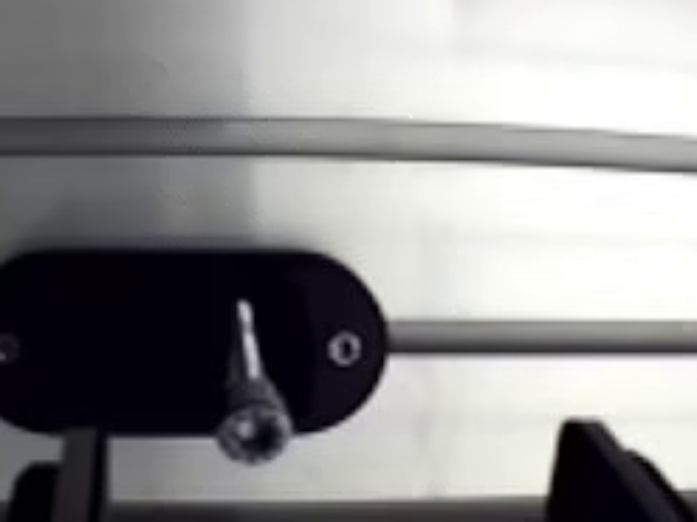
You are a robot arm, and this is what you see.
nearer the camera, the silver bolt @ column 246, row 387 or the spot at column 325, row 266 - The silver bolt @ column 246, row 387
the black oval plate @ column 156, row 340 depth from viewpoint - 25.2 centimeters
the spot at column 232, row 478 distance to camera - 27.7 centimeters
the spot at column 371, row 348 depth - 26.7 centimeters
